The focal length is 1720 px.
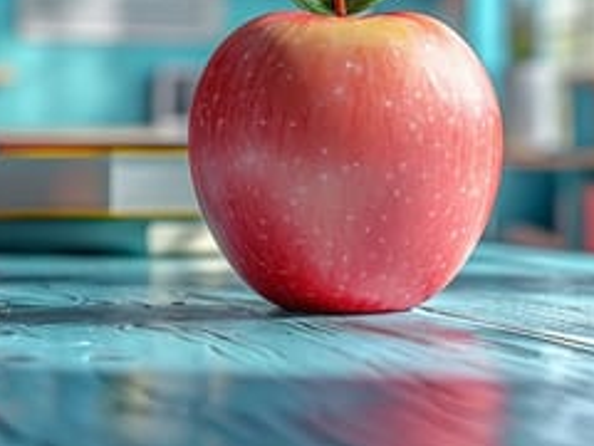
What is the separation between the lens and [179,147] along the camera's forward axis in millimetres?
1314

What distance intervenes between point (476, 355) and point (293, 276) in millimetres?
160

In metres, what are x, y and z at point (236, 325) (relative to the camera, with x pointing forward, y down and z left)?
(0.74, 0.04, 0.03)

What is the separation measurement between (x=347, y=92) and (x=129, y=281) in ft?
0.99

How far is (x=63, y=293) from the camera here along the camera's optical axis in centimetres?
91

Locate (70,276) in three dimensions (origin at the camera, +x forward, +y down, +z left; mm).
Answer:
(1055, 32, 137)

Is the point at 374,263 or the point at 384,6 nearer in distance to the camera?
the point at 374,263

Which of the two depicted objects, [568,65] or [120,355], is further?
[568,65]

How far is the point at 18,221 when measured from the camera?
1.31m

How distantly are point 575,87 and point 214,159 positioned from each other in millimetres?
4205

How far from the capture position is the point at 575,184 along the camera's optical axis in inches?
188

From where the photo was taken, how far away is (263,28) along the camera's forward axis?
0.78 m

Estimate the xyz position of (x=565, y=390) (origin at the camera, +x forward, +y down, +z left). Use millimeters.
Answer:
(540, 52, -84)

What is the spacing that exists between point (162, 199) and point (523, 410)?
77 centimetres

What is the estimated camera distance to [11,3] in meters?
5.71

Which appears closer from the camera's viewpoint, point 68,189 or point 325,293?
point 325,293

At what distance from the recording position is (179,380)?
1.84ft

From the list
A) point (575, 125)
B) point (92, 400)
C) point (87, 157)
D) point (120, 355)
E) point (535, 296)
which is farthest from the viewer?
point (575, 125)

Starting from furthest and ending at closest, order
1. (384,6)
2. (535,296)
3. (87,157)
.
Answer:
(384,6)
(87,157)
(535,296)

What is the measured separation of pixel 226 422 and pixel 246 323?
277 mm

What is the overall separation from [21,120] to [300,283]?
507 cm

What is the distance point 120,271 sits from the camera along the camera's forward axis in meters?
1.11

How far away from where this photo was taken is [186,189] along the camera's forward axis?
1253mm
